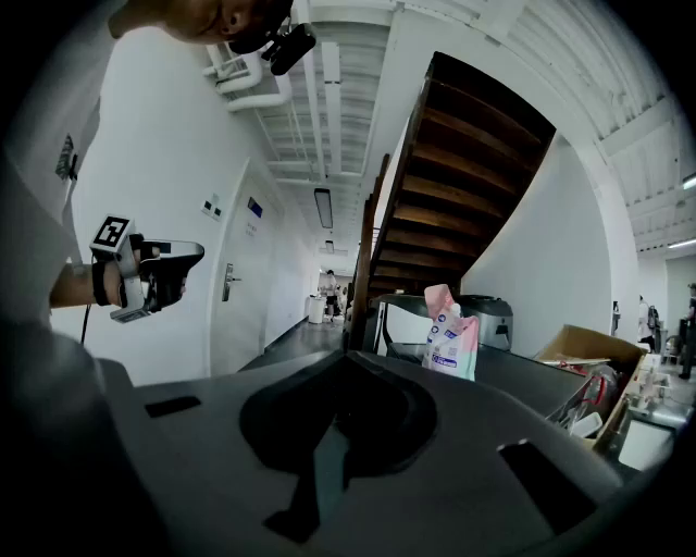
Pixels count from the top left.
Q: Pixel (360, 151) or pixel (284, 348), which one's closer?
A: pixel (360, 151)
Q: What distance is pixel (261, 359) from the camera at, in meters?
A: roughly 1.74 m
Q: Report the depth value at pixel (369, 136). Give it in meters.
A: roughly 1.23 m
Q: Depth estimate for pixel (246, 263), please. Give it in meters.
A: roughly 1.59 m
